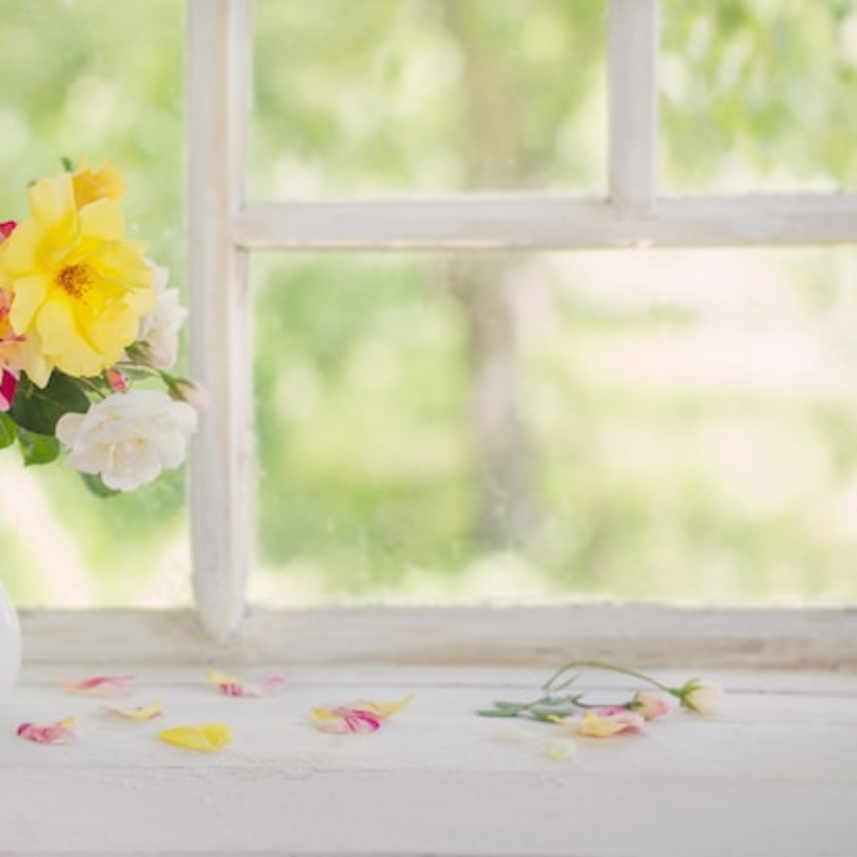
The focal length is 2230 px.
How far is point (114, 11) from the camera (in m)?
1.281
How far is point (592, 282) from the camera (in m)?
1.283
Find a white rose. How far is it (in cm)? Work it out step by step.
Location: (128, 436)
Endpoints: (64, 444), (194, 426)
Apparent size = √((194 − 64)² + (444 − 426)²) = 131 px
Actual size ≈ 6.2 cm
Depth = focal length × actual size ÷ apparent size = 2230 × 6.2 ÷ 131 = 105.5 cm
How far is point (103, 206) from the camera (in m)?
1.050
